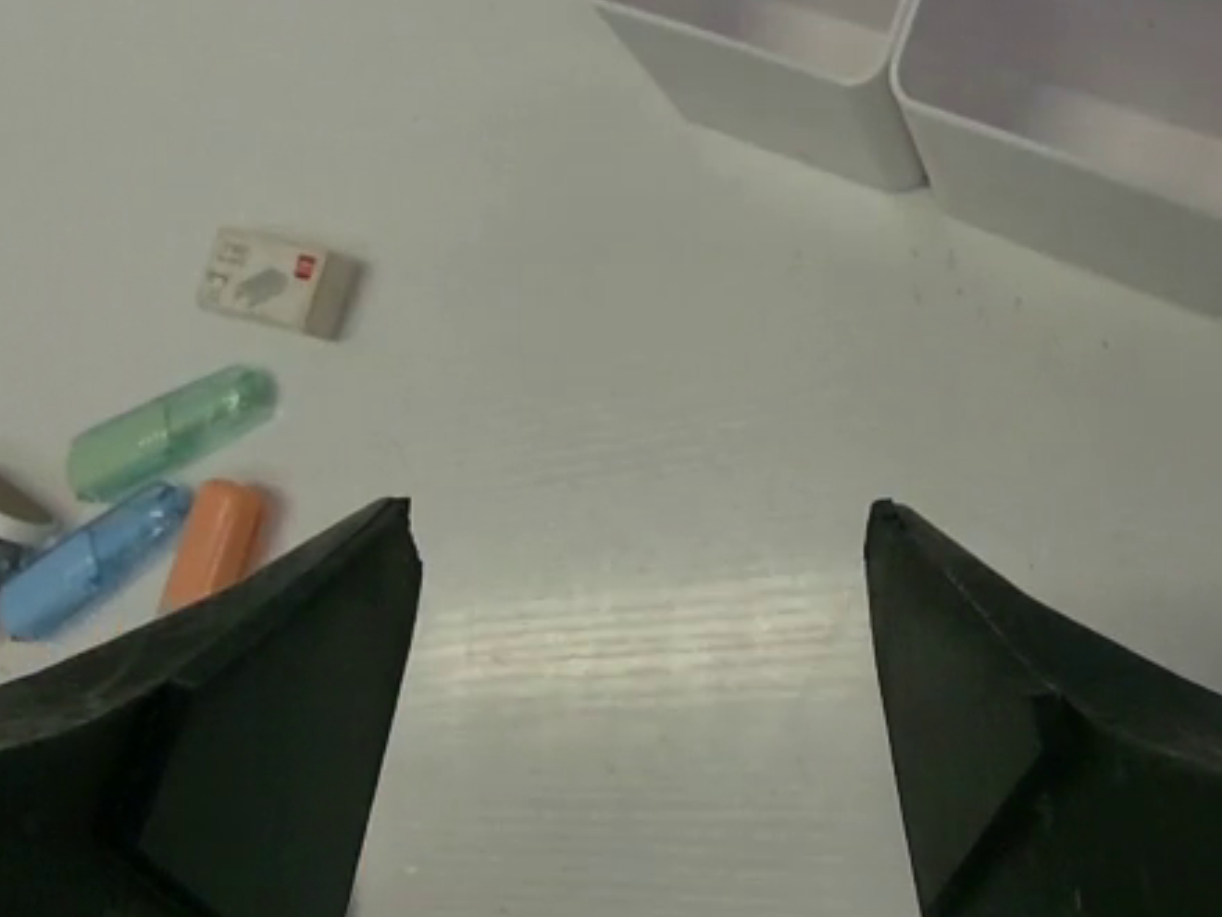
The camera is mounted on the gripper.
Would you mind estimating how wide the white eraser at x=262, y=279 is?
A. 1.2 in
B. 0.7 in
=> A
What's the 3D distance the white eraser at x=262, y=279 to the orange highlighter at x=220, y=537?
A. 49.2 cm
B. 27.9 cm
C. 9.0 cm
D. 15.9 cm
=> C
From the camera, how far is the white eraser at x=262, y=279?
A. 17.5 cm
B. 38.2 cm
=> B
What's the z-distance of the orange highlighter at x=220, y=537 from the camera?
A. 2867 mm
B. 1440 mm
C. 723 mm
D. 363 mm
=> D
